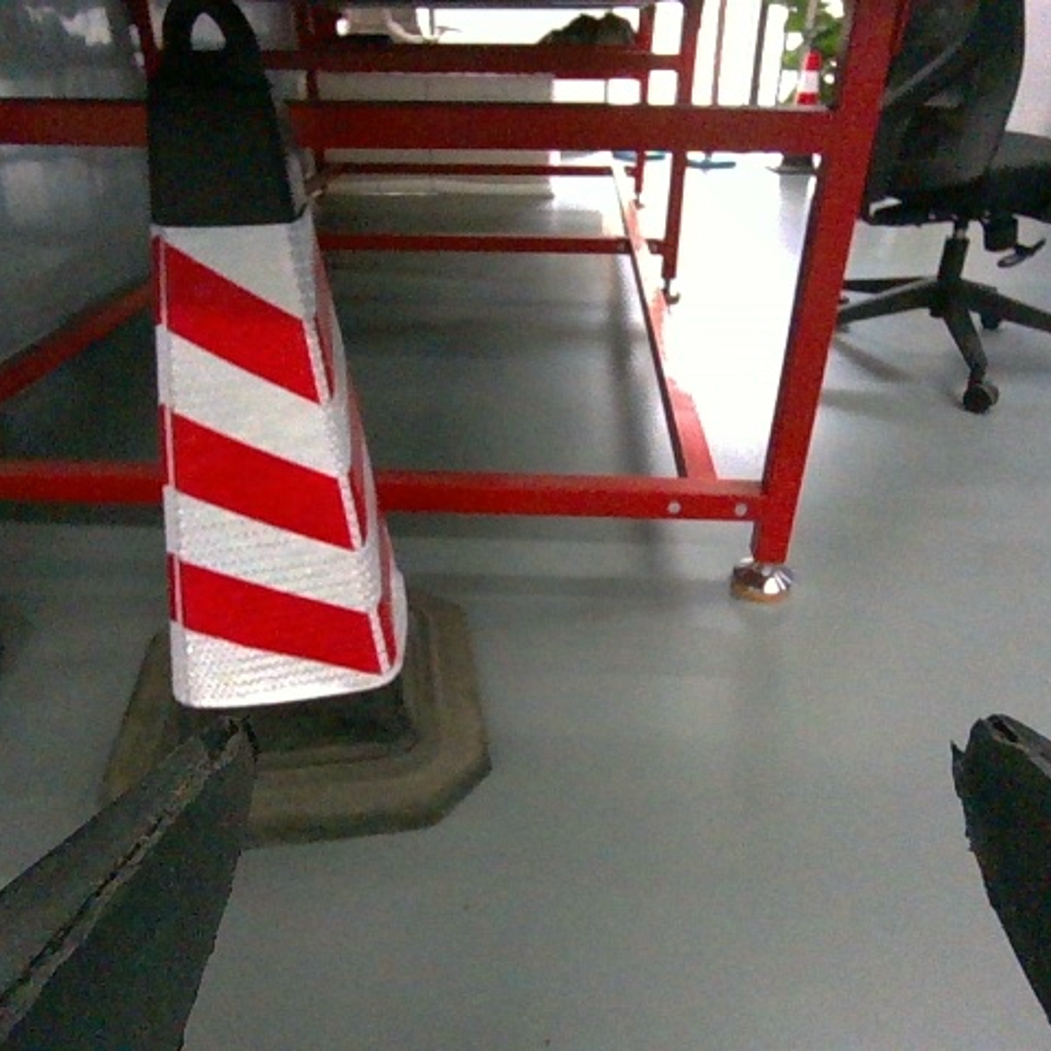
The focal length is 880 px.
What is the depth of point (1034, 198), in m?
1.574
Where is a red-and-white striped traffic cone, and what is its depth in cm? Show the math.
Pixel: (285, 581)
Endpoints: (262, 69), (292, 699)
Size in the image = √((292 − 262)² + (699 − 69)²) = 631 px
True size ≈ 51.3 cm
Distance = focal length × true size / size in the image = 880 × 51.3 / 631 = 71.5 cm
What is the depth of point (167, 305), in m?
0.661
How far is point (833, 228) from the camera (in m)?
0.890
